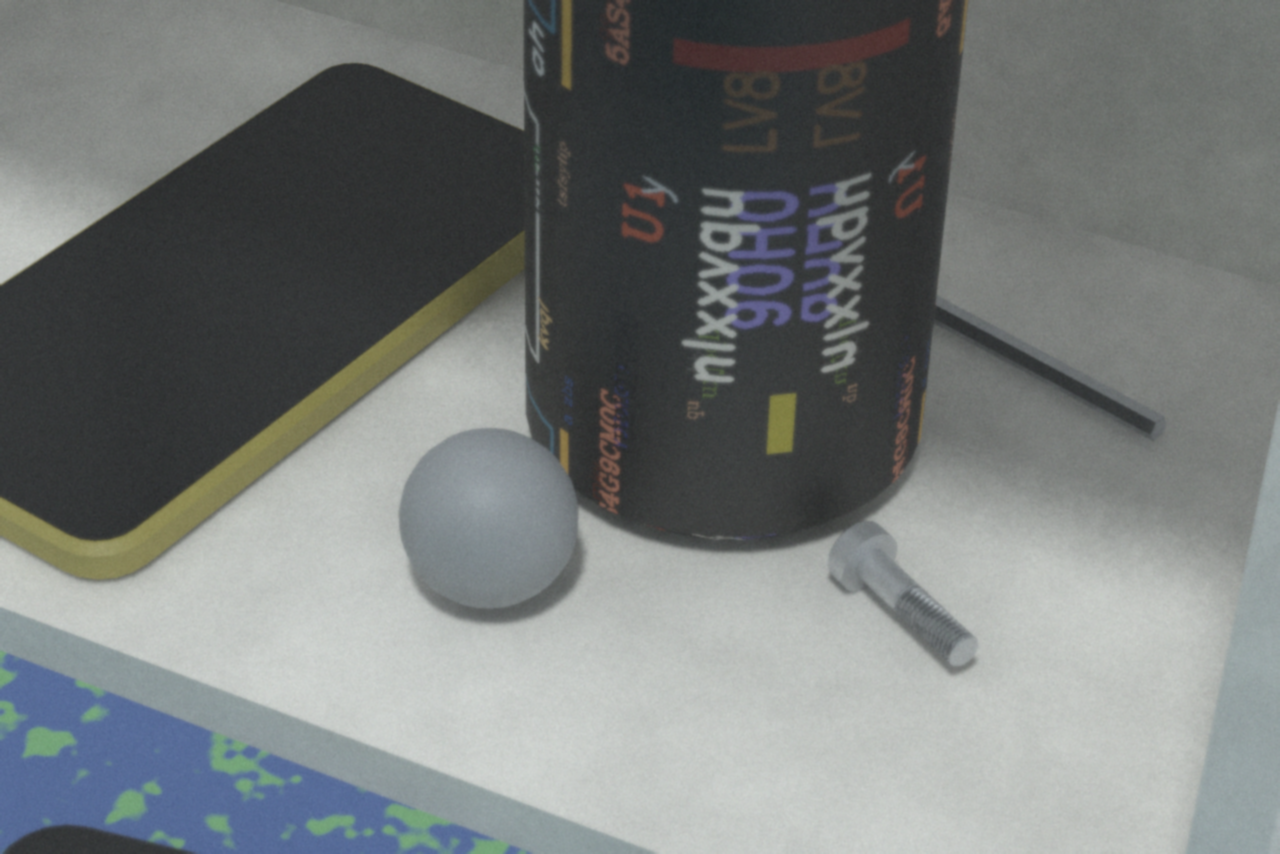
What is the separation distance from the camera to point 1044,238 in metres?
0.56

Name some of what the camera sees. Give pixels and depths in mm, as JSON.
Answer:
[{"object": "phone", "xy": [243, 309], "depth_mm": 525}]

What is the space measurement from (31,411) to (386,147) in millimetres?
98

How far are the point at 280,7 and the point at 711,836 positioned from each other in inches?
9.76

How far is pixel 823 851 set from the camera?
440mm

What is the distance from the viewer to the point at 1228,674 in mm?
367

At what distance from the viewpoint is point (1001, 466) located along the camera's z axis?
0.51 m

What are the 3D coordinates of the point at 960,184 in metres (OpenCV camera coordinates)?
(0.062, -0.047, 0.570)

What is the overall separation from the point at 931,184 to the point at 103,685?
0.16 m

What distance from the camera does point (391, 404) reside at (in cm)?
51.9

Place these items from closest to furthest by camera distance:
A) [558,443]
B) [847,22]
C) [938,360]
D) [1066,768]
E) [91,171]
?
[847,22] < [1066,768] < [558,443] < [938,360] < [91,171]

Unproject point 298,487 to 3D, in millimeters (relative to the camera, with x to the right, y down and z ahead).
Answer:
(-58, 10, 501)

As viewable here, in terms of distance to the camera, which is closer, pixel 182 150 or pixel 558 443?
pixel 558 443

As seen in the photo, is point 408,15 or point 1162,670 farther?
point 408,15

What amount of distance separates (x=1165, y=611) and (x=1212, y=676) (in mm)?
16

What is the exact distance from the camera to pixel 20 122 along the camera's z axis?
0.58 meters

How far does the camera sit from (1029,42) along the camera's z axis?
544 millimetres

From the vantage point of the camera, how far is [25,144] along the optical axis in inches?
22.75
